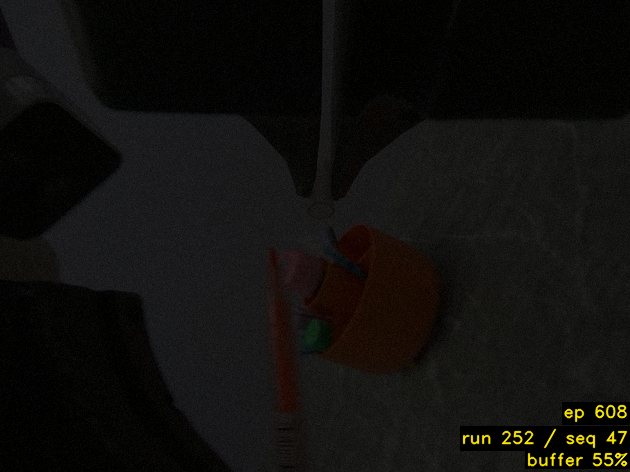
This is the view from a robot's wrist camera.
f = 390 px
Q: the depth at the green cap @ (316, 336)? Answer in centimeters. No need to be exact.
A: 36 cm
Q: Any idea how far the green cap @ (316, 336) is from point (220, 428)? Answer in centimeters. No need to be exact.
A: 43 cm
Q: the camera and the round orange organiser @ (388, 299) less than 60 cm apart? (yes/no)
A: yes
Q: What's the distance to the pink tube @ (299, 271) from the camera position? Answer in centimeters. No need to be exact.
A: 39 cm
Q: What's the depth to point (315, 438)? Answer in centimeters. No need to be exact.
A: 54 cm
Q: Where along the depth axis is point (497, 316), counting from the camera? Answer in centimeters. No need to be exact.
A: 32 cm
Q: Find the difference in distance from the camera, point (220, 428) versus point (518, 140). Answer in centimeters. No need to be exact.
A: 29 cm
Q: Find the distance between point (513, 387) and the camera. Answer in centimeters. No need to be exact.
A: 28 cm
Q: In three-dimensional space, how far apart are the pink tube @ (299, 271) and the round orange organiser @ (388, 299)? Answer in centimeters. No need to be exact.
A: 9 cm
